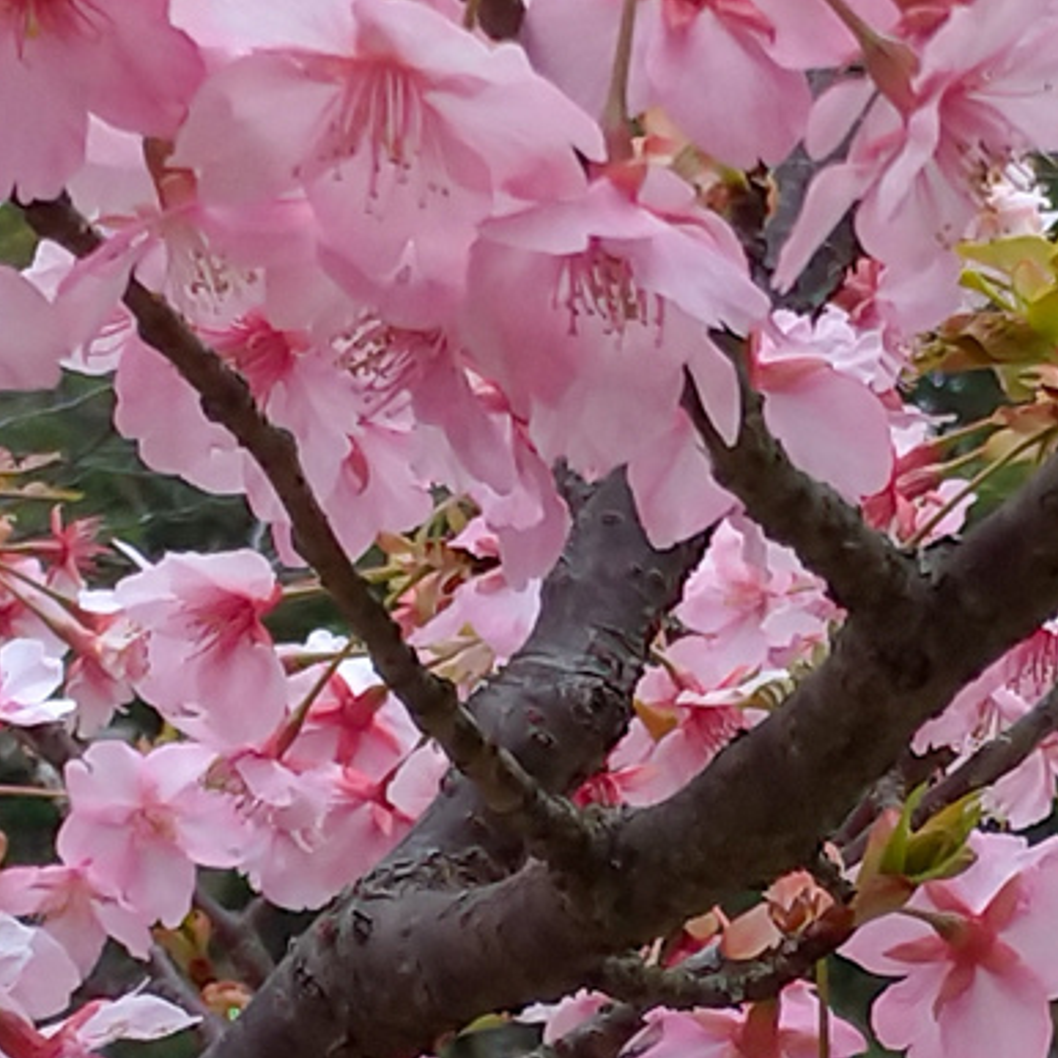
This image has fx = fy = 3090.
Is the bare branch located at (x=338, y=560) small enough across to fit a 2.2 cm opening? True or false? True
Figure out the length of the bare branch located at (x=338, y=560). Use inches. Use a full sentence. Taking its longest dimension, the bare branch located at (x=338, y=560) measures about 7 in.
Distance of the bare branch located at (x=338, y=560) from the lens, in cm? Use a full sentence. The distance from the camera to the bare branch located at (x=338, y=560) is 69 cm.
